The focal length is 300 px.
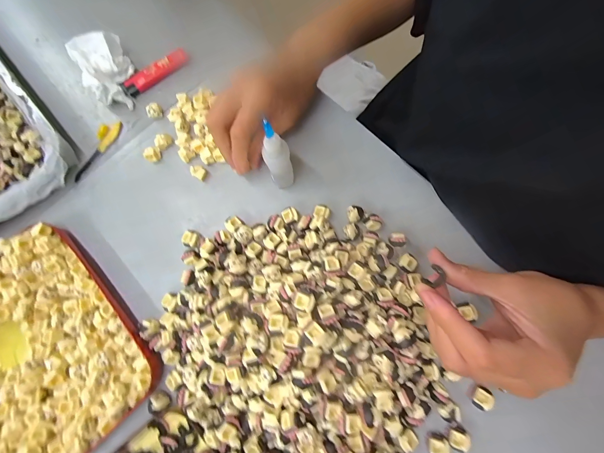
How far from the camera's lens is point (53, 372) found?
0.842 feet

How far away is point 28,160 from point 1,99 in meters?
0.083

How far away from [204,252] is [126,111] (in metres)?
0.202

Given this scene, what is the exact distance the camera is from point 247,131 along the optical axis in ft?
0.845

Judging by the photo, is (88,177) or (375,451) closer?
(375,451)

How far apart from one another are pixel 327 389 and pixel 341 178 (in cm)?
19.0

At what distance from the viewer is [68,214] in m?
0.308

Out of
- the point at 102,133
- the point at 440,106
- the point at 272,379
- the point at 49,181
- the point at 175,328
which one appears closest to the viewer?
the point at 272,379

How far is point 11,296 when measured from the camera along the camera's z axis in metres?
0.266

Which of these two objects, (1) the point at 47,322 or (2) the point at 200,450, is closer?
(2) the point at 200,450

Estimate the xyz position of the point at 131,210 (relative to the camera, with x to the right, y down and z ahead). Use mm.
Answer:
(-176, -17, 308)

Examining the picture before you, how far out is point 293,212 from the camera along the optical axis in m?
0.284

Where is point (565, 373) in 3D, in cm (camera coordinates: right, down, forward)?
(13.9, 7.7, 15.7)

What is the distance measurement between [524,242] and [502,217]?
2.5cm

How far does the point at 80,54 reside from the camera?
0.325 meters

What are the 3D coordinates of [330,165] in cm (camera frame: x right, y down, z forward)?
(2.9, -6.2, 30.6)

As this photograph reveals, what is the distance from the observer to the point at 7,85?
32.2 centimetres

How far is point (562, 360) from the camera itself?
0.521ft

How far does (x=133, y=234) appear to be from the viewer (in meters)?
0.303

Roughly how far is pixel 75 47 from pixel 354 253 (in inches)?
14.73

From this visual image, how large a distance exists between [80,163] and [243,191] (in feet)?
0.604

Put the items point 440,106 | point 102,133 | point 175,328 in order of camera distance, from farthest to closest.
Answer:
1. point 102,133
2. point 175,328
3. point 440,106
